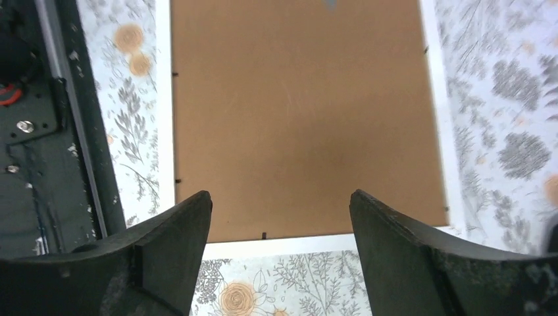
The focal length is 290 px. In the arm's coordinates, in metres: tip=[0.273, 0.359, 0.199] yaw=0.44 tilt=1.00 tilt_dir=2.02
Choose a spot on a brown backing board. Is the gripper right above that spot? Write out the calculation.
Brown backing board: at (304, 128)
Where the gripper would land: (284, 196)
Offset right in the image ≈ 0.025 m
Offset up in the image ≈ 0.079 m
Image right, in the arm's axes = (cos(yaw), sin(yaw)) = (cos(0.44), sin(0.44)) = (0.905, 0.426)
Image up, in the arm's axes = (-sin(yaw), cos(yaw)) = (-0.426, 0.905)
Move = offset right * image right + offset up * image up = 0.025 * (0.905, 0.426) + 0.079 * (-0.426, 0.905) = (-0.011, 0.082) m
New position = tip + move = (0.273, 0.359) + (-0.011, 0.082) = (0.262, 0.441) m
Distance to move = sqrt((-0.011)^2 + 0.082^2) = 0.083 m
Lined up (within 0.02 m)? 0.083 >= 0.02, so no
